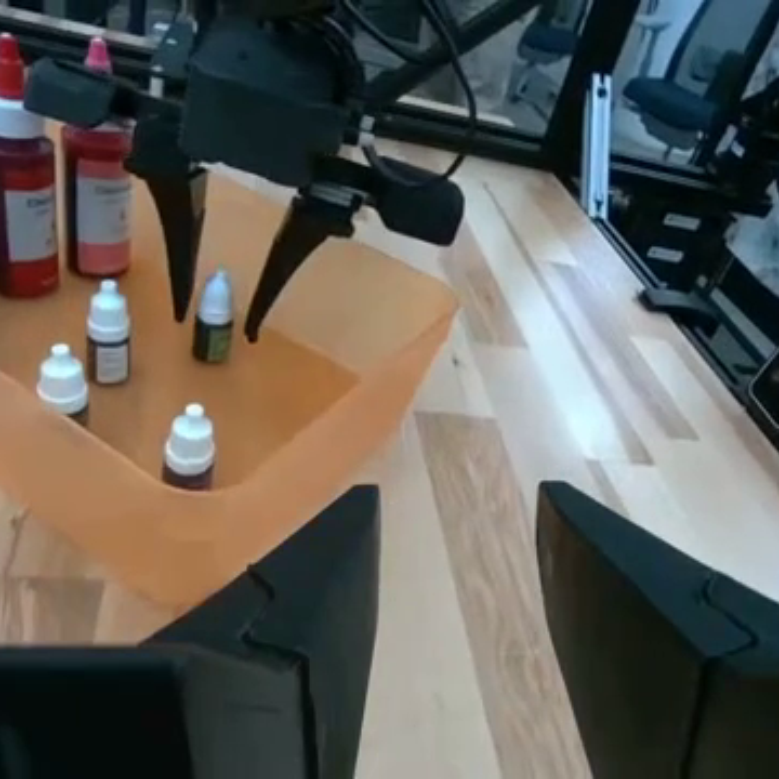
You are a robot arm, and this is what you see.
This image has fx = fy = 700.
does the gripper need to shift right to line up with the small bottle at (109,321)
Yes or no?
No
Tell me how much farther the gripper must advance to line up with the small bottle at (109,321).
About 8.1 in
